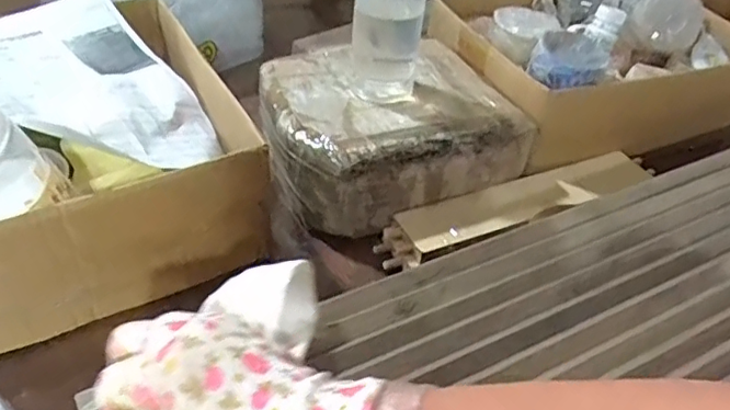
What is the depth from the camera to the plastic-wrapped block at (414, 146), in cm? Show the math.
Opposite edges: (262, 129), (536, 129)
Physical span across the view ≈ 28.1 cm
Span in the image = 536 − 262 = 274 px
Focal length ≈ 620 px
Depth = focal length × physical span / span in the image = 620 × 28.1 / 274 = 63.6 cm
